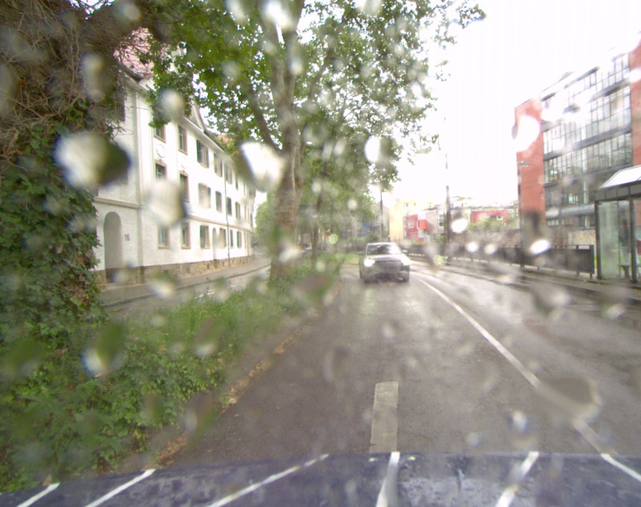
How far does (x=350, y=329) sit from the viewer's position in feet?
26.4

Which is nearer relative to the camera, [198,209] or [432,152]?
[432,152]

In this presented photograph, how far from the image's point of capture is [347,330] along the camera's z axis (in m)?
7.97

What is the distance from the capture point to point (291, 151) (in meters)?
10.9

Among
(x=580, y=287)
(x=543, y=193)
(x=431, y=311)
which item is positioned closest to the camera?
(x=431, y=311)

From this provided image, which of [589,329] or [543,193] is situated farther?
[543,193]

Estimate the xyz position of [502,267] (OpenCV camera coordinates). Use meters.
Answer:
(8.53, 0.68, 17.76)

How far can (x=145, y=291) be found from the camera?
19.1 metres

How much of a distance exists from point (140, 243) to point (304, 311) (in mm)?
15278

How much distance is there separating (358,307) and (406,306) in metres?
1.24

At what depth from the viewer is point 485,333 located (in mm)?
6910

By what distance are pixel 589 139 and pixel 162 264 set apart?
3710 cm

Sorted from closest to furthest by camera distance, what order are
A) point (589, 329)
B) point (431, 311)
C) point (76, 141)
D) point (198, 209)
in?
point (76, 141), point (589, 329), point (431, 311), point (198, 209)

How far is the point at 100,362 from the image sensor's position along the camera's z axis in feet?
12.4

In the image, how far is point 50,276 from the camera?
3.63 meters

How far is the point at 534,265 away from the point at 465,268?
7617mm

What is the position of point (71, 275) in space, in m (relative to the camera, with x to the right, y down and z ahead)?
(-2.01, 0.18, 3.87)

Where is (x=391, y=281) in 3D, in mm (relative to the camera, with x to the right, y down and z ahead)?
(2829, 1092, 15493)

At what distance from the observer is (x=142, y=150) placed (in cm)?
2232

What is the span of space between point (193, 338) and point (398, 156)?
14614mm

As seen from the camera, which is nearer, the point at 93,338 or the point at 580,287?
the point at 93,338

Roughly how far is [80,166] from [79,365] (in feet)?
5.55

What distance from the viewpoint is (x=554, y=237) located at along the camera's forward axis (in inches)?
1151
